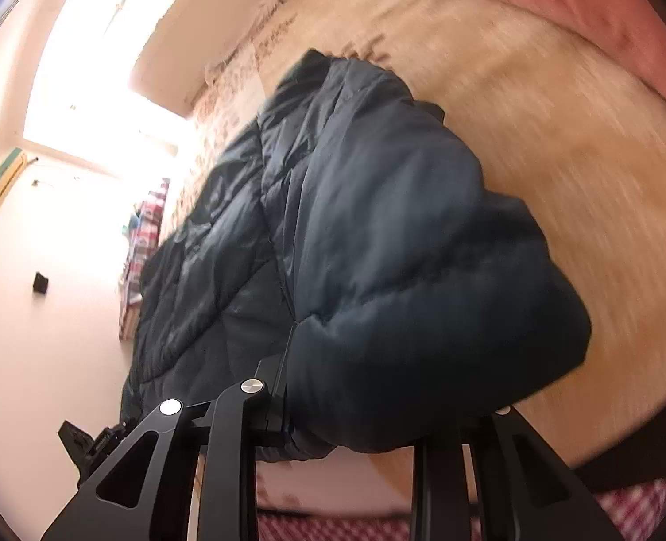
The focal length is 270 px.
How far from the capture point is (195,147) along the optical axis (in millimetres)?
826

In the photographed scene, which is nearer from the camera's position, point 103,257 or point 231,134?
point 231,134

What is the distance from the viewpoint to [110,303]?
154.7cm

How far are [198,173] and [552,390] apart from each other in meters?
0.802

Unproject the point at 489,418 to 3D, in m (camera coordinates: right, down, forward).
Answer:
(0.045, 0.042, 0.061)

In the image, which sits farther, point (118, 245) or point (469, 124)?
point (118, 245)

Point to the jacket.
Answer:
(380, 227)

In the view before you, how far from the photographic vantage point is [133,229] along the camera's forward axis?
169.0 cm

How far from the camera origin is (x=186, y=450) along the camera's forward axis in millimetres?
56

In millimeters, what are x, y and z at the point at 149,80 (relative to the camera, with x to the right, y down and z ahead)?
(-1250, -1288, 1205)

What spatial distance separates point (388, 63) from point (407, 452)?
14.10 inches

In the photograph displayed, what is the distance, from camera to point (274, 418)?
7.0 cm

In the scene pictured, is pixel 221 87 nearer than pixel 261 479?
No

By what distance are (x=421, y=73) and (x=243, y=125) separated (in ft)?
1.328

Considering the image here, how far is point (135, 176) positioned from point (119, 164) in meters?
0.280

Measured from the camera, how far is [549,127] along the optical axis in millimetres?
119

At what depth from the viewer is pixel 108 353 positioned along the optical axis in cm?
134.0

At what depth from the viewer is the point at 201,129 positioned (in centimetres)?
85.3
